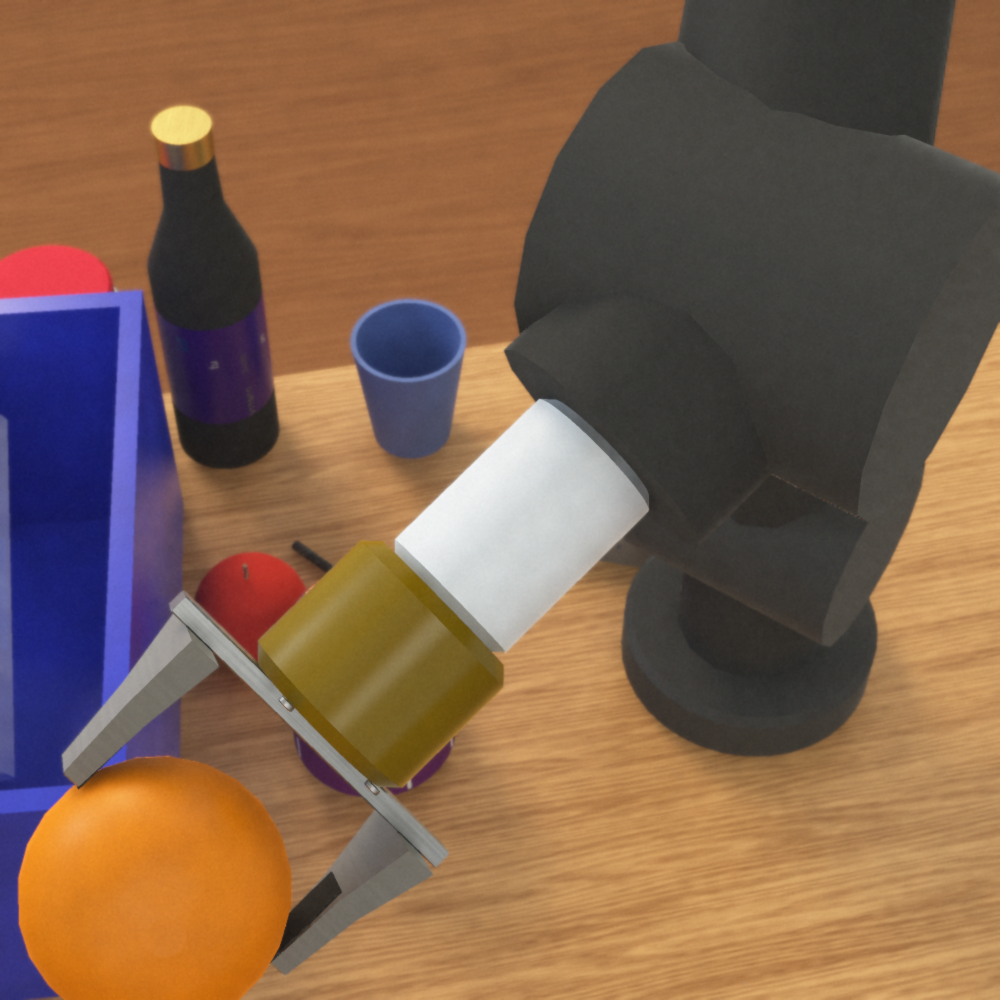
1. How wide is the cup, for grasping purposes?
(A) 8.6 cm
(B) 6.0 cm
B
2. Please estimate the real-world length of the cup, taking its longest visible dimension.
(A) 6.3 cm
(B) 9.1 cm
B
